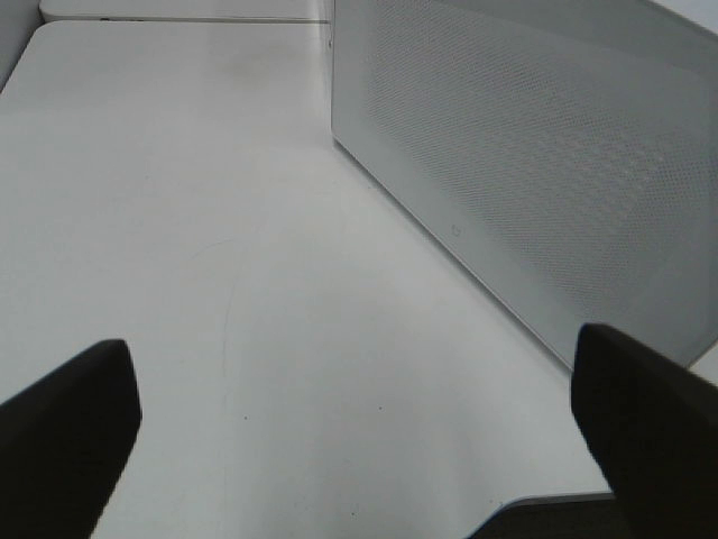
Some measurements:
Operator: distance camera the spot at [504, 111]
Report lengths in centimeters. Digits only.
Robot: 33.7
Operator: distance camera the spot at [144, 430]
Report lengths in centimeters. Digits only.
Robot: 35.9
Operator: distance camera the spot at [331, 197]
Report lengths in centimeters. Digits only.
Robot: 50.0
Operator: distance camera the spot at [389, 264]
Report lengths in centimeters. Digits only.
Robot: 45.3
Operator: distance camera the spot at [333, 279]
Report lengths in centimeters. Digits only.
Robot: 44.2
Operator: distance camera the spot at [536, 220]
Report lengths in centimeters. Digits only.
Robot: 35.3
